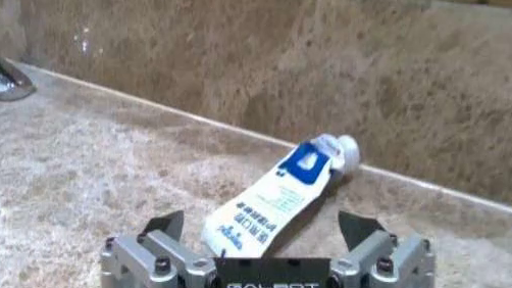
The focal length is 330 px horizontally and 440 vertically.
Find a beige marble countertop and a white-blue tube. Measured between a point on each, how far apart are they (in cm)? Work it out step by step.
Beige marble countertop: pixel (69, 199), depth ≈ 27.7 cm
White-blue tube: pixel (272, 203), depth ≈ 24.8 cm
Gap across the image ≈ 16.7 cm
Depth gap = 27.7 - 24.8 = 2.9 cm
Straight-line distance = √(gap across the image² + depth gap²) = √(16.7² + 2.9²) = 16.9 cm
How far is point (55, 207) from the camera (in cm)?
26.7
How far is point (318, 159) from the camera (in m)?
0.28
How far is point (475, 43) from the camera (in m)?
0.26
